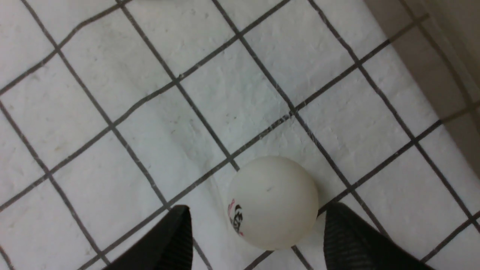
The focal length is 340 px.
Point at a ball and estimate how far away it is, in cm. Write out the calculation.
Pixel: (272, 208)
Edge pixels: (272, 156), (272, 249)
Apparent size = 249 − 156 = 93 px
Real size ≈ 3.9 cm
Distance from the camera = focal length × real size / apparent size = 340 × 3.9 / 93 = 14.3 cm
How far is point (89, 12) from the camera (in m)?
0.17
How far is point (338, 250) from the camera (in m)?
0.10
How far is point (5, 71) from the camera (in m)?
0.17
